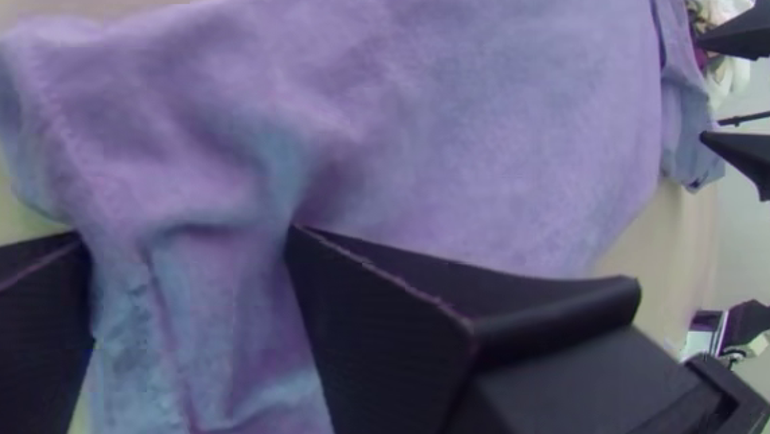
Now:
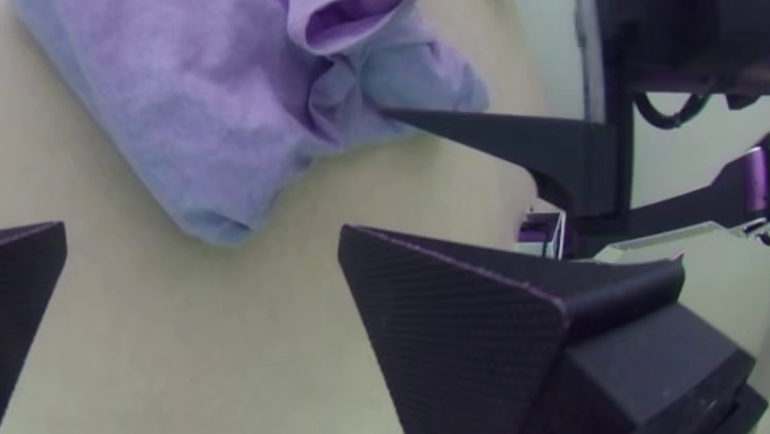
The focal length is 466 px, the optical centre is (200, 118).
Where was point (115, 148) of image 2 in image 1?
hidden
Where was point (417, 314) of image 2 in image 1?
on the gripper
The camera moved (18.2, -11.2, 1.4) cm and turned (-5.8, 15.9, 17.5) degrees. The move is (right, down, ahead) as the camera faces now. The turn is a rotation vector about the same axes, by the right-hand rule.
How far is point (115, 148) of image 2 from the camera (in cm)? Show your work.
Same point in image 1: hidden, so can't triangulate
Estimated depth ≈ 21.7 cm
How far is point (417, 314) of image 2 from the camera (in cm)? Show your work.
Same point in image 1: it moves with the camera, so can't triangulate
Estimated depth ≈ 7.3 cm
